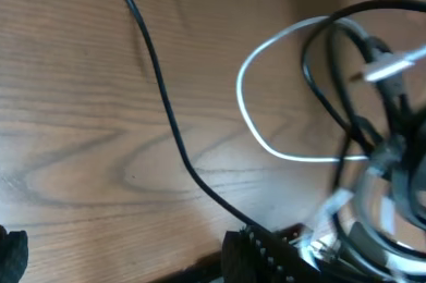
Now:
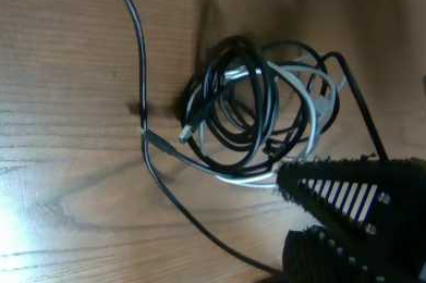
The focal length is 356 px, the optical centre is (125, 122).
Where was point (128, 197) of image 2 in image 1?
[90, 175]
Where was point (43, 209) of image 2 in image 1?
[7, 184]
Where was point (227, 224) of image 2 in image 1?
[178, 204]
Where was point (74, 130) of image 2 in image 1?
[43, 105]
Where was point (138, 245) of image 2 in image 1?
[97, 222]
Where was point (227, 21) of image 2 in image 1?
[193, 10]
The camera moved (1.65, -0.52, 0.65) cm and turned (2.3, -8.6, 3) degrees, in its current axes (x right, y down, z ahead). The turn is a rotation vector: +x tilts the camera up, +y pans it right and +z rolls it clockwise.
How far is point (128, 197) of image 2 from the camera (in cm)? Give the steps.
In image 1: (90, 175)
Lens distortion: small
Corrected for the turn = (90, 175) rotated by (-2.3, 8.6, -3) degrees = (147, 190)
Parallax in x = 147 - 128 = 19 px
Pixels from centre = 147 - 125 = 22 px
Depth = (focal length · move right - pixels from centre · move ahead) / parallax = (356 · 1.65 - 22 · 0.65) / 19 = (587.4 - 14.3) / 19 = 573.1 / 19 = 30.2 cm
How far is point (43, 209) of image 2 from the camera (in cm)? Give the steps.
In image 1: (7, 184)
Lens distortion: small
Corrected for the turn = (7, 184) rotated by (-2.3, 8.6, -3) degrees = (67, 201)
Parallax in x = 67 - 43 = 24 px
Pixels from centre = 67 - 125 = -58 px
Depth = (focal length · move right - pixels from centre · move ahead) / parallax = (356 · 1.65 - (-58) · 0.65) / 24 = (587.4 - (-37.7)) / 24 = 625.1 / 24 = 26.0 cm
